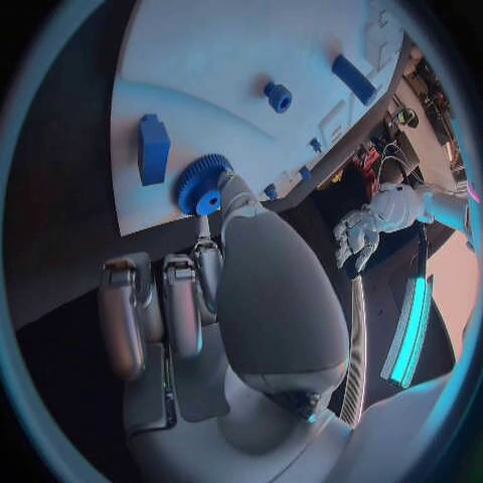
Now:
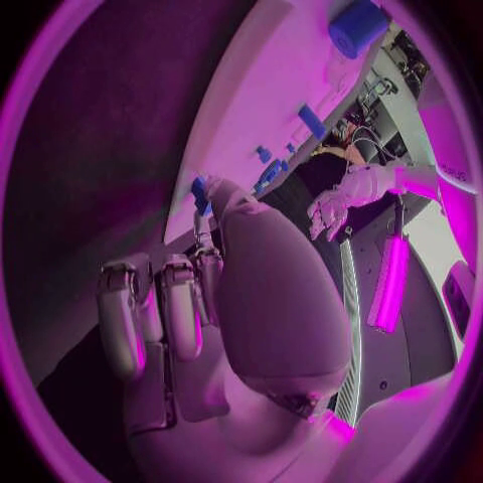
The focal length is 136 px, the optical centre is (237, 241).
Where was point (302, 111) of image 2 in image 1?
[338, 61]
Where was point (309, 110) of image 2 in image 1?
[349, 63]
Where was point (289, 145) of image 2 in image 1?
[314, 141]
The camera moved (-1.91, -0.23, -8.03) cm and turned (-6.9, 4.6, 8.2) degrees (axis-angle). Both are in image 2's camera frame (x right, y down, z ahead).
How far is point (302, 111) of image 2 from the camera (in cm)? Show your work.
Match in image 1: (338, 61)
Lens distortion: too large to triangulate
Depth by eye ≈ 12.3 cm
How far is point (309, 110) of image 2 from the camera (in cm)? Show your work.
Match in image 1: (349, 63)
Lens distortion: too large to triangulate
Depth by eye ≈ 11.8 cm
